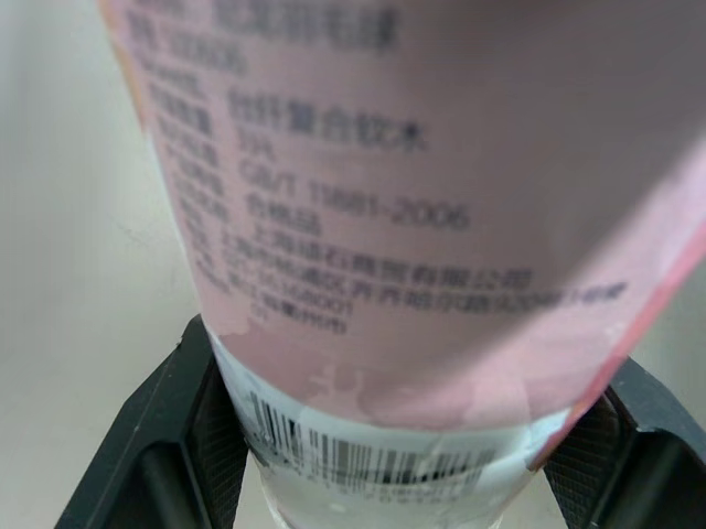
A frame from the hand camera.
1. Out of the tube located at (386, 219) and the spot at (563, 467), which is closer in?
1) the spot at (563, 467)
2) the tube located at (386, 219)
2) the tube located at (386, 219)
2. Out of the spot at (105, 284) and the spot at (193, 500), which is closer in?
1) the spot at (105, 284)
2) the spot at (193, 500)
2) the spot at (193, 500)
3. At what distance from the camera does the spot at (257, 453) appear?
1) 7.1 cm
2) 12.6 cm
3) 4.0 cm
1) 7.1 cm
4. How far back from the lens is the spot at (588, 417)?
1) 2.7 cm
2) 4.2 cm
3) 6.5 cm
3) 6.5 cm
5. Need depth of the spot at (574, 444) from the camera.
1) 6.8 cm
2) 2.3 cm
3) 3.9 cm
1) 6.8 cm
6. How far is the spot at (189, 367) from where the picture was taken?
1) 6.6 cm
2) 9.4 cm
1) 6.6 cm
